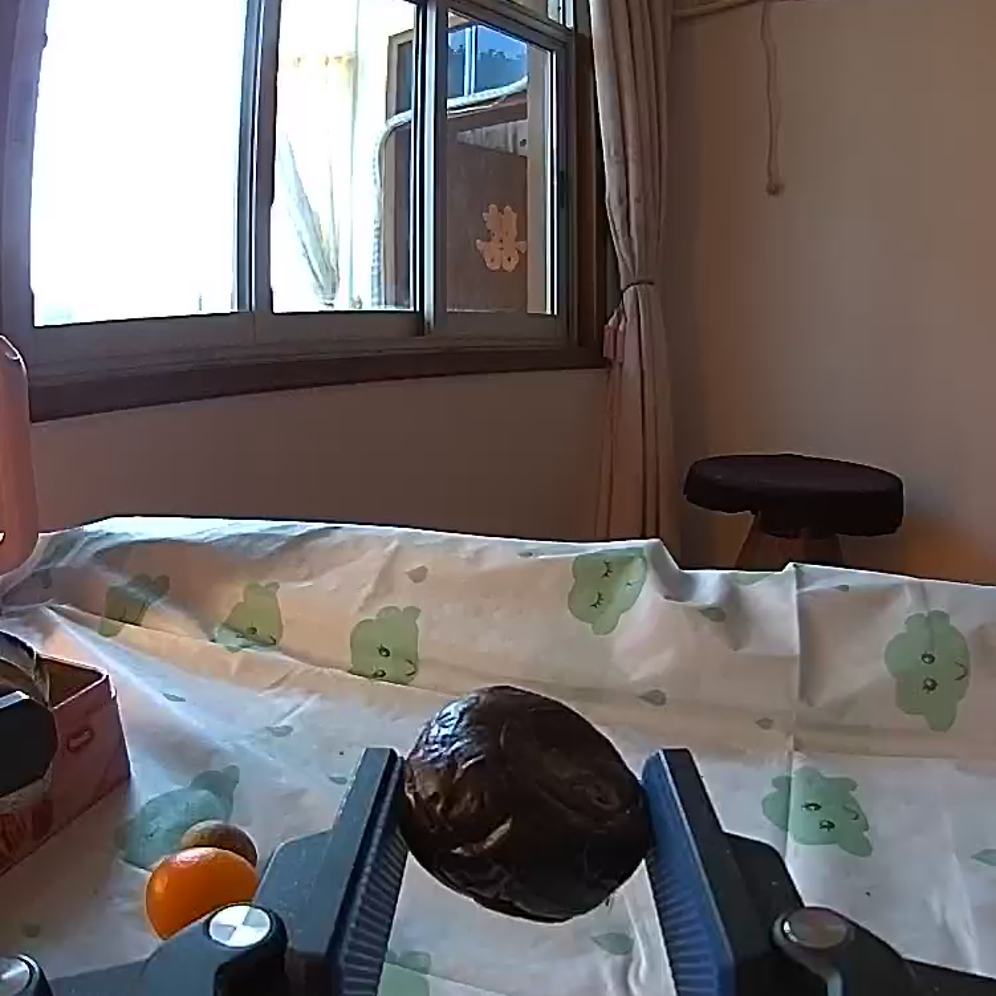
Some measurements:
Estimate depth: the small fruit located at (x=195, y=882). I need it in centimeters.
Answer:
22.3cm
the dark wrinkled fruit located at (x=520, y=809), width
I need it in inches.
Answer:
1.4in
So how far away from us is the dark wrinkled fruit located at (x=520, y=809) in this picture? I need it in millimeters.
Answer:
101mm
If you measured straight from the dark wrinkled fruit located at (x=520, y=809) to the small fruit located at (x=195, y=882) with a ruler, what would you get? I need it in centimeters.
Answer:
17.2cm
